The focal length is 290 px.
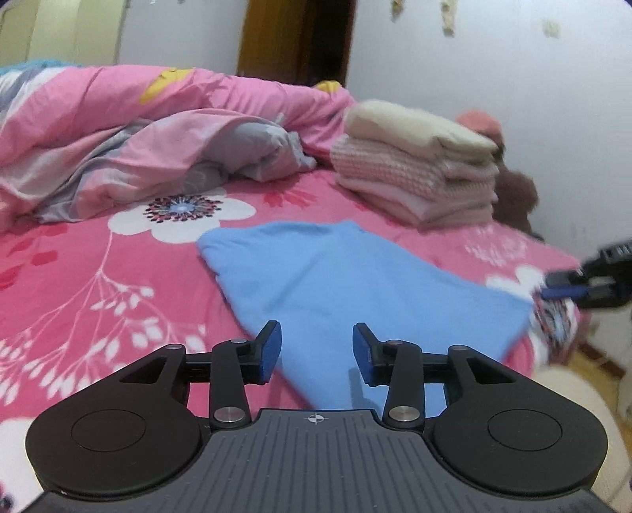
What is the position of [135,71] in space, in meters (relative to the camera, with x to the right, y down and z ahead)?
(-0.363, -0.377, 0.423)

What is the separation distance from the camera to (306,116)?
0.756 m

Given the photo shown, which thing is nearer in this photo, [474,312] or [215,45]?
[474,312]

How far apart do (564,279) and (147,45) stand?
289.0 centimetres

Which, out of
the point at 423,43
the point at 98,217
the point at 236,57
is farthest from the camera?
the point at 236,57

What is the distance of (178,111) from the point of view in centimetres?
50.9

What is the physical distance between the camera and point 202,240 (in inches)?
12.36

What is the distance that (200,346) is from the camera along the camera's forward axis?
8.01 inches

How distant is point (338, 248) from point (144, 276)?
0.224m

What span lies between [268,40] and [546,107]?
220.6 cm

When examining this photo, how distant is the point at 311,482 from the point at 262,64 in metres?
2.743

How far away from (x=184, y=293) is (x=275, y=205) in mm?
306

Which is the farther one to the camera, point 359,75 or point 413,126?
point 359,75

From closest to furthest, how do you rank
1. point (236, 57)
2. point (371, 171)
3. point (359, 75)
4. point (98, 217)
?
point (98, 217) → point (371, 171) → point (359, 75) → point (236, 57)

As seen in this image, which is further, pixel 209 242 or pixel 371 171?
pixel 371 171

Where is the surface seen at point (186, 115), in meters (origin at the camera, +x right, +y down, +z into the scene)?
(-0.248, -0.277, 0.483)

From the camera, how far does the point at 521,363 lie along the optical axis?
21.3 cm

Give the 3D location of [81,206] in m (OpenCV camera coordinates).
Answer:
(-0.400, -0.090, 0.384)

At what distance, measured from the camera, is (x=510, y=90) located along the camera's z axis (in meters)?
1.065

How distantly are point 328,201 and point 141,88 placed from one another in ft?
1.485

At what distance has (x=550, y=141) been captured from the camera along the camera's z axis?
975 millimetres

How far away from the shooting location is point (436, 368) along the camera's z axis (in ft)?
0.301

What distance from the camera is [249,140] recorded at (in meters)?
0.524
